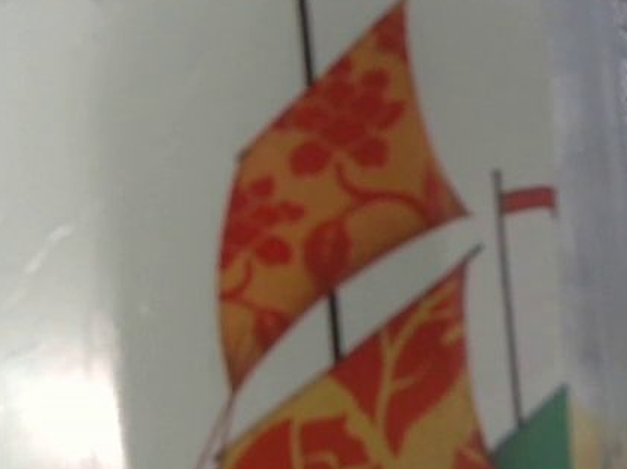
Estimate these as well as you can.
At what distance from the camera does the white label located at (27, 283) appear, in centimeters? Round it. Looks like 5 cm.
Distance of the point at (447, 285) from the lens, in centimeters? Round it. Roughly 5 cm from the viewpoint.
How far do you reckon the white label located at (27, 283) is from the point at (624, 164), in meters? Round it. approx 0.20 m
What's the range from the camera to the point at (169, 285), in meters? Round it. Around 0.05 m.
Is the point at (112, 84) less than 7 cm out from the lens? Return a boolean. True
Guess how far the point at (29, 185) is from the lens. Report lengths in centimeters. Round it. Roughly 5 cm.
